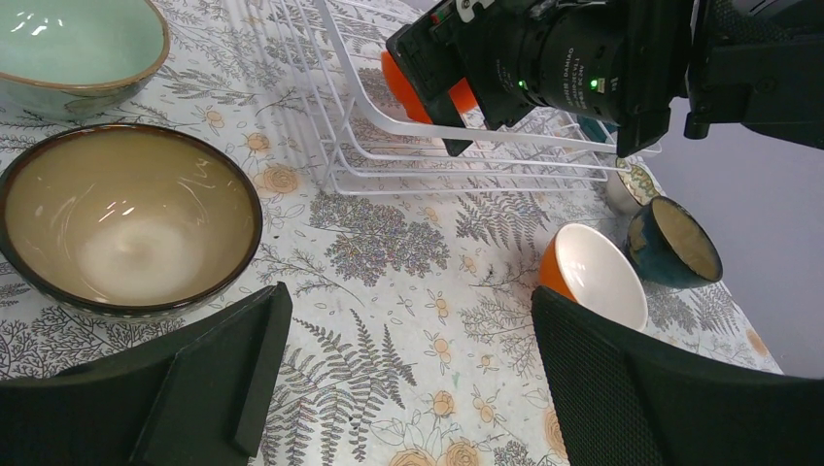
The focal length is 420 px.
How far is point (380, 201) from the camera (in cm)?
37.7
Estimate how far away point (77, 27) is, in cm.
27.3
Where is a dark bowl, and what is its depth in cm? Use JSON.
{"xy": [670, 251], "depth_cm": 47.6}
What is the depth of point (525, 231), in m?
0.464
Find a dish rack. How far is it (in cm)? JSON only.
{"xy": [387, 157], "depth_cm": 39.9}
